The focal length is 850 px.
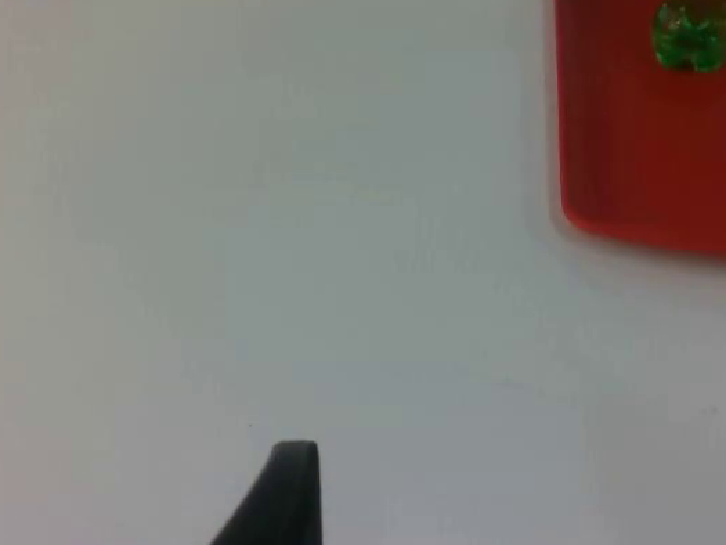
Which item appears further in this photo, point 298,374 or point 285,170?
point 285,170

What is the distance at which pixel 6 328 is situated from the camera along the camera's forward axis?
1.636 ft

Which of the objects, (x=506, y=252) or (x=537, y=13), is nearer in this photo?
(x=506, y=252)

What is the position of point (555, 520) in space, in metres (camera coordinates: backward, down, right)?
(-0.410, 0.118, 0.091)

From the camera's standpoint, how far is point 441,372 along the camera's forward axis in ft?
1.53

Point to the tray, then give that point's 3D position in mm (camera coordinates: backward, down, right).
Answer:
(668, 168), at (-554, -67, 196)

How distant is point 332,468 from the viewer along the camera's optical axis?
43.2 centimetres

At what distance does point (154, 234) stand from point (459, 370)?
0.22m

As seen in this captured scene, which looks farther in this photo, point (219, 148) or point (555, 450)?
point (219, 148)

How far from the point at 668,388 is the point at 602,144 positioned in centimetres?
18.7

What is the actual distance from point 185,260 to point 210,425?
0.12m

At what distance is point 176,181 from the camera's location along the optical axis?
571 mm

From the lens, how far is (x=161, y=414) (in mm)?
457

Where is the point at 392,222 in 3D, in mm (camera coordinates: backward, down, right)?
(-538, -32, 18)

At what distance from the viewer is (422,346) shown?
477 mm

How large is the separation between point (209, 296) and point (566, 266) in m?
0.21

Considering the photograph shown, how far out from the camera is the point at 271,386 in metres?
0.47

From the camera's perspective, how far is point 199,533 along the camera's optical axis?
41.4 centimetres
